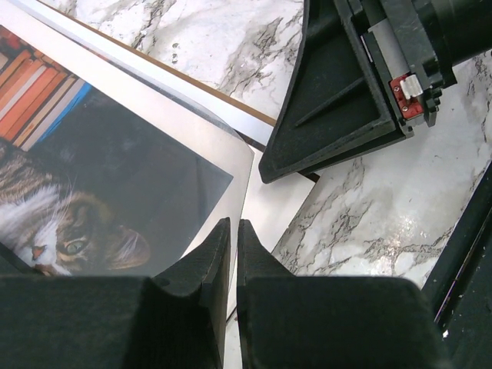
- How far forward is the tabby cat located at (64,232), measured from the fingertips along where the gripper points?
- approximately 38 mm
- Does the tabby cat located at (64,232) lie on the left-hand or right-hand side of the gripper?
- left
